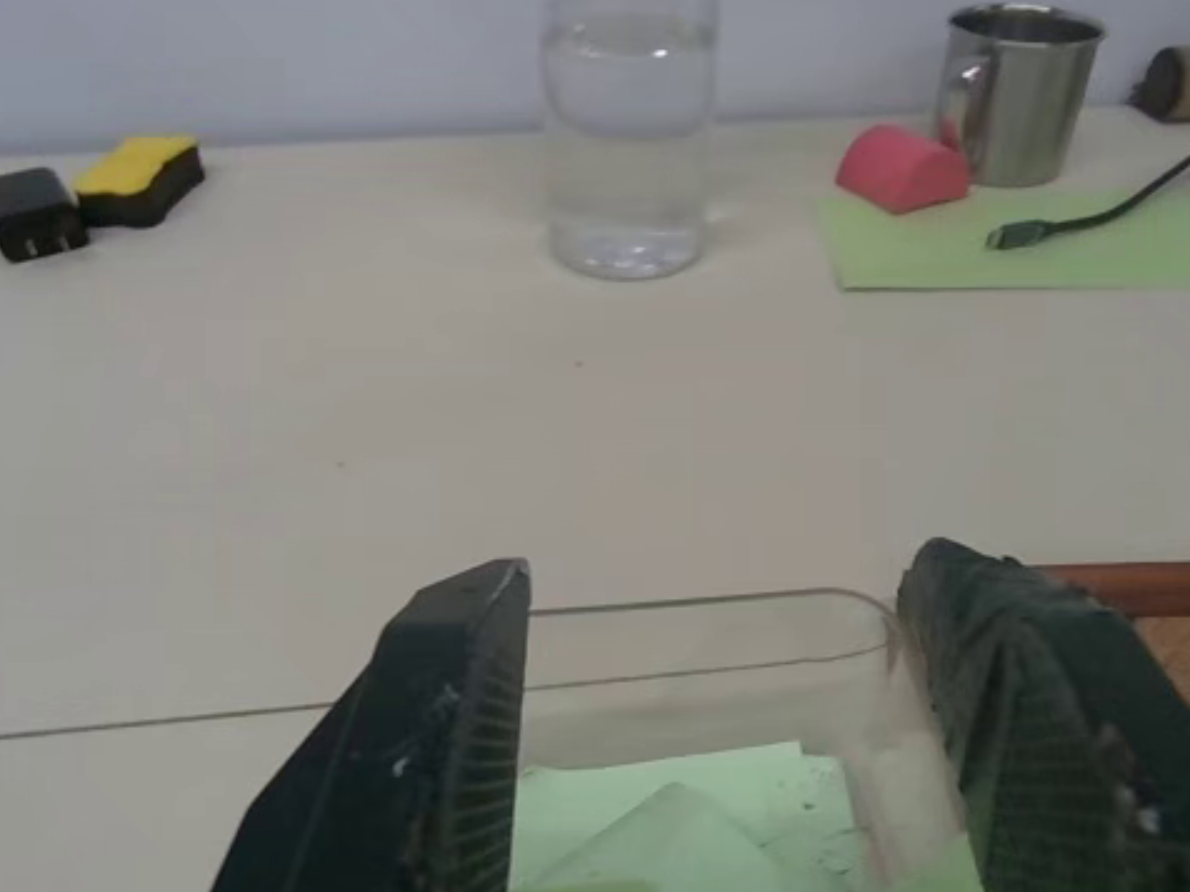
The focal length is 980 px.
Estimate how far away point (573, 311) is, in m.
0.38
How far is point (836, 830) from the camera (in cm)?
20.1
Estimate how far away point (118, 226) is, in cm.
44.9
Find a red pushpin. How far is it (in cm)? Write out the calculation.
Location: (891, 166)
Edges: (849, 150), (959, 197)
Size in the image = √((959 − 849)² + (197 − 150)²) = 120 px
Physical size ≈ 5.9 cm
Distance = focal length × physical size / size in the image = 980 × 5.9 / 120 = 48.2 cm
